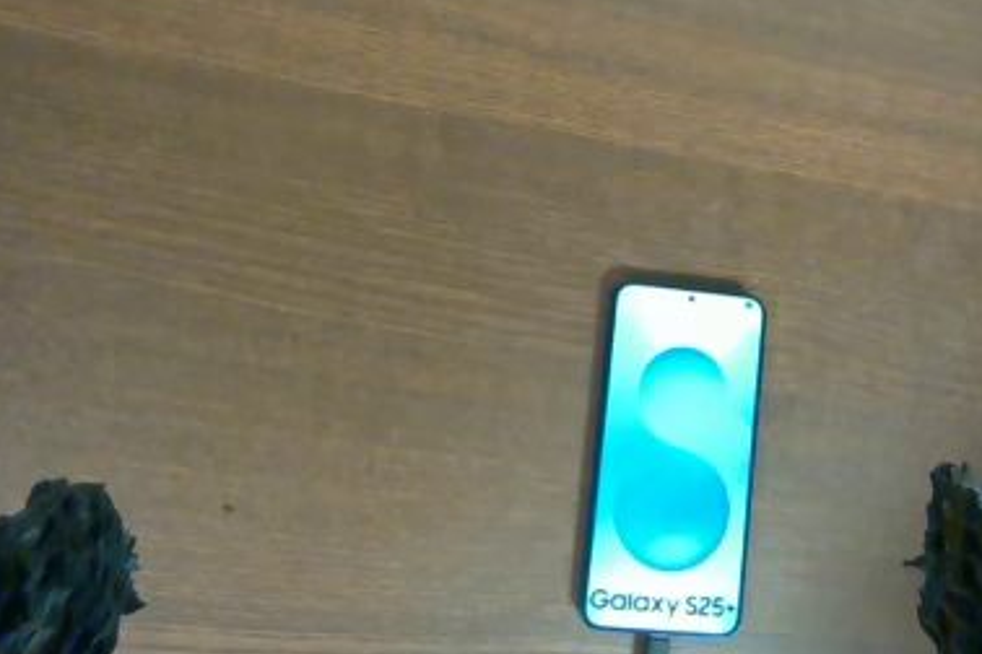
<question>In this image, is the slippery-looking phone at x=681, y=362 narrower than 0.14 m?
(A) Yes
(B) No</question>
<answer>(A) Yes</answer>
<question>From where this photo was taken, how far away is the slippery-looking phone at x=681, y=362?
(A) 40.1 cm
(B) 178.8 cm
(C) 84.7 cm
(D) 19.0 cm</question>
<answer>(A) 40.1 cm</answer>
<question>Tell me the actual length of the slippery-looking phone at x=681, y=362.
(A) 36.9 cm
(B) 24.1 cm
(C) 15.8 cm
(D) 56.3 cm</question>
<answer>(C) 15.8 cm</answer>
